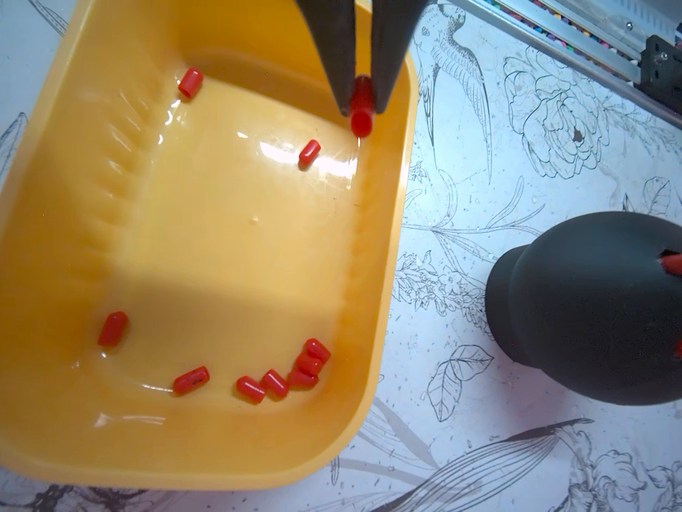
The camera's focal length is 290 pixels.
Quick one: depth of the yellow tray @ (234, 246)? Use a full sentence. From the lens, the yellow tray @ (234, 246) is about 20.0 centimetres away.
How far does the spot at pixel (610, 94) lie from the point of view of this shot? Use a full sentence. The z-distance from the camera to the spot at pixel (610, 94) is 30.2 centimetres.
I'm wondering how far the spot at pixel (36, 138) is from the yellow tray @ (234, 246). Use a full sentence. The vector from the yellow tray @ (234, 246) to the spot at pixel (36, 138) has a length of 9.7 centimetres.
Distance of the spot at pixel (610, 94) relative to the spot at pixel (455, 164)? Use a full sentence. A string stretched from the spot at pixel (455, 164) to the spot at pixel (610, 94) would measure 23.0 centimetres.
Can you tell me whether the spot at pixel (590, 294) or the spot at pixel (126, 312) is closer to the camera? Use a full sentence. Looking at the spot at pixel (590, 294) and the spot at pixel (126, 312), what sits nearer the lens is the spot at pixel (590, 294).
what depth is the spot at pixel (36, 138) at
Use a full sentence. The camera is separated from the spot at pixel (36, 138) by 13.0 centimetres.
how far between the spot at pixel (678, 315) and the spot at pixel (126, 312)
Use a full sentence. From the spot at pixel (678, 315) to the spot at pixel (126, 312) it is 29.7 centimetres.
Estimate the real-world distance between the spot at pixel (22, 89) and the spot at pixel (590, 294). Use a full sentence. The estimated distance from the spot at pixel (590, 294) to the spot at pixel (22, 89) is 35.0 centimetres.
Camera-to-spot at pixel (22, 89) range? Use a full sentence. The depth at the spot at pixel (22, 89) is 19.4 centimetres.
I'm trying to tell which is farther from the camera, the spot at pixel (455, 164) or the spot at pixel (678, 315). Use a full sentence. Comparing the spot at pixel (455, 164) with the spot at pixel (678, 315), the object at greater depth is the spot at pixel (455, 164).
